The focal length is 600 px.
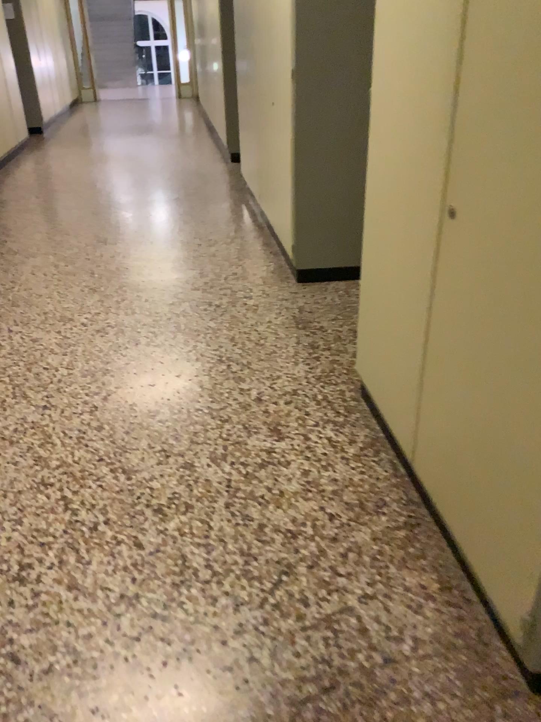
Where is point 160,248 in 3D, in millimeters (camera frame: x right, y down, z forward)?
(-785, -757, 4305)

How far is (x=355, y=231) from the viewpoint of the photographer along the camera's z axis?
344 centimetres

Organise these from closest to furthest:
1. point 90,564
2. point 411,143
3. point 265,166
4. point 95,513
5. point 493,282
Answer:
1. point 493,282
2. point 411,143
3. point 90,564
4. point 95,513
5. point 265,166

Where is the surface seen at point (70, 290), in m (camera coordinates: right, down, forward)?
(-1.22, -0.38, 3.66)

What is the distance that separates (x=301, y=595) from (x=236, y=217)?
3.79m

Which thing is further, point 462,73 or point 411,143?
point 411,143

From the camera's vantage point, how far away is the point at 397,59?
1.68 metres

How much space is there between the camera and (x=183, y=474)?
2.10 metres

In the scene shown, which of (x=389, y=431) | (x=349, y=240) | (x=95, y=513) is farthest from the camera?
(x=349, y=240)

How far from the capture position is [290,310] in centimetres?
332

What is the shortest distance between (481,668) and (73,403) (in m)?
1.83

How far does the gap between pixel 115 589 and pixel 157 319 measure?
182 centimetres

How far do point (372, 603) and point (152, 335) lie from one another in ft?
6.20

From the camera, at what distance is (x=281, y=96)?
3453mm

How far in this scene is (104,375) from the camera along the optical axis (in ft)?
8.99

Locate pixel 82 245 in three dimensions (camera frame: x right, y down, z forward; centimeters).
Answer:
(-139, -79, 440)

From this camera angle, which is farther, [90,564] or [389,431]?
[389,431]

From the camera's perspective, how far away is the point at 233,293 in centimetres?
356

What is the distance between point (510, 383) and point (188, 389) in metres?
1.61

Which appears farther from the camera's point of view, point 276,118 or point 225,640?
point 276,118

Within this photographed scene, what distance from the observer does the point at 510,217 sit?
1176mm

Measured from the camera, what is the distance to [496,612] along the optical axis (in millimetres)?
1378

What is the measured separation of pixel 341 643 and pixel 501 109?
1275 mm
